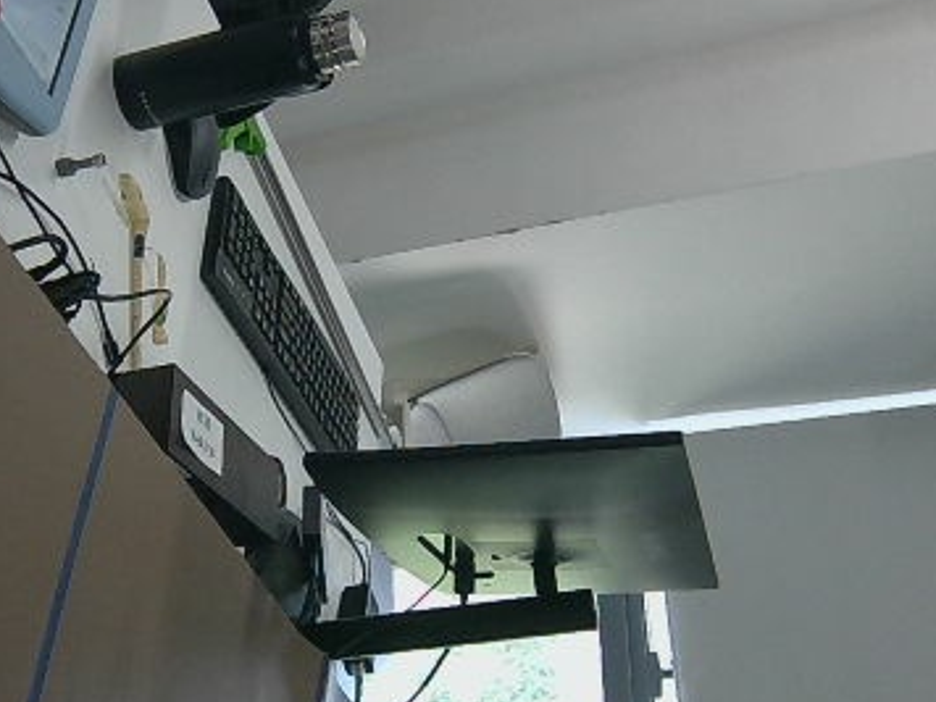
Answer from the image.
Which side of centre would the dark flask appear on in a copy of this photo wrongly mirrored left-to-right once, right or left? right
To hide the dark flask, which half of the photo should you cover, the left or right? left
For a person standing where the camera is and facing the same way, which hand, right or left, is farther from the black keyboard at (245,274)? right
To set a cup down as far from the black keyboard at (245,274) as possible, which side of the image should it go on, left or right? right
